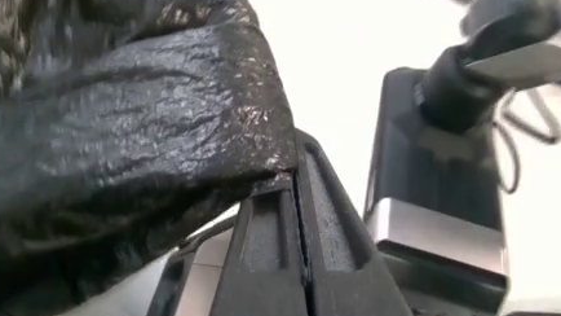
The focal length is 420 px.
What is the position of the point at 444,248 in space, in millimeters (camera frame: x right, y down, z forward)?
(162, 90, 433)

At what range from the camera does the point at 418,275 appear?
42.9 centimetres

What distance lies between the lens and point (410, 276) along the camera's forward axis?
16.92 inches

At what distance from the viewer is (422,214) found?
0.45 metres

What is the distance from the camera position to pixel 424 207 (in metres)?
0.46

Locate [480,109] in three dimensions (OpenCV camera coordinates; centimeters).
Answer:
(21.7, -5.3, 47.7)

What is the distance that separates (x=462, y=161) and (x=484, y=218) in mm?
70

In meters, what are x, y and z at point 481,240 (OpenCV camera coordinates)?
(0.203, 0.084, 0.445)

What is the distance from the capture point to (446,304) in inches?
16.82

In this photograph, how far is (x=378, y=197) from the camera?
17.88 inches

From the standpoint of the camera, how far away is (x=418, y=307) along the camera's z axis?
417 millimetres

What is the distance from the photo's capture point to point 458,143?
50.8cm

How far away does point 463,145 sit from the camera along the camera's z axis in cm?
50.7
